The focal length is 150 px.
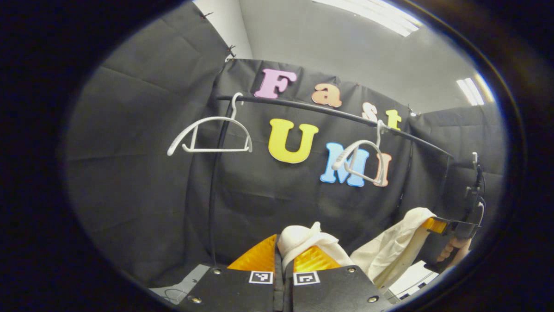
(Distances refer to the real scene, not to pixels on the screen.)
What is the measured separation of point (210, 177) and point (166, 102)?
60.5 centimetres

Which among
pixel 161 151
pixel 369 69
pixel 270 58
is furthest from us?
pixel 270 58

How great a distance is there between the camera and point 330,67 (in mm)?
2087

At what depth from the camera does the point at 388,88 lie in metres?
1.87

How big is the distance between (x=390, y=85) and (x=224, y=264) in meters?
3.78

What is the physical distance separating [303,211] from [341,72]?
2683 millimetres

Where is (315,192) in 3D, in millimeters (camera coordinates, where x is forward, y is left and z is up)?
(944, -256, -281)

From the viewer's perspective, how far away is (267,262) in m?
0.08

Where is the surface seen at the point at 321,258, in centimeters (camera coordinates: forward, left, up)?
(8.2, -3.3, -8.7)

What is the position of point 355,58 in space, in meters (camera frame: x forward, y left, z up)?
(1.614, -1.220, 1.802)

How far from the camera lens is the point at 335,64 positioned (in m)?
1.93

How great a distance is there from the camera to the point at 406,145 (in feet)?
3.24

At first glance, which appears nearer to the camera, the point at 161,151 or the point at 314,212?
the point at 161,151

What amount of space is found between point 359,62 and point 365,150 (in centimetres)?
194.7

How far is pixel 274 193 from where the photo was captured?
3.020 ft

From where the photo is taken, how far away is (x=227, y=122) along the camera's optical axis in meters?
0.44

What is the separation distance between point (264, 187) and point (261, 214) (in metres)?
0.21

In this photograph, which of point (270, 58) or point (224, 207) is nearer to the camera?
point (224, 207)

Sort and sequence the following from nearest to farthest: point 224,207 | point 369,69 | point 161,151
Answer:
point 161,151, point 224,207, point 369,69

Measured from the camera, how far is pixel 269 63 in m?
1.00

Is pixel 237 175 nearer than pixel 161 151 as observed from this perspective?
No

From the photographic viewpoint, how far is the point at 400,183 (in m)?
1.00

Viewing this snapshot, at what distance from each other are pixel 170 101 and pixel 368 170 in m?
1.45
